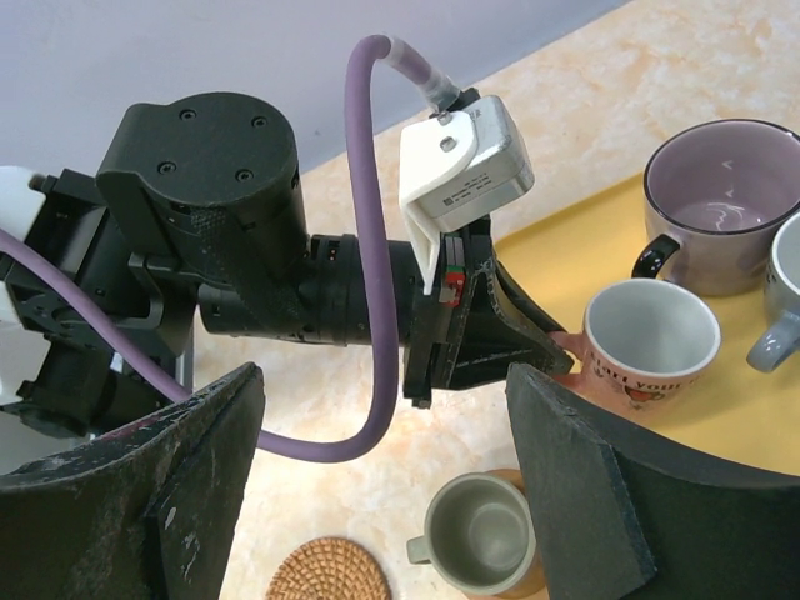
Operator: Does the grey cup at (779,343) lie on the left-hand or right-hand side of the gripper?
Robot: For the grey cup at (779,343), it's right.
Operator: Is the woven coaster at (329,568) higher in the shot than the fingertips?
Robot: No.
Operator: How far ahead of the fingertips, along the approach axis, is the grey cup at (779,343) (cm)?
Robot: About 7 cm.
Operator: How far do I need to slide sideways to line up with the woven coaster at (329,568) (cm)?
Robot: 5 cm to the left to line up with the woven coaster.
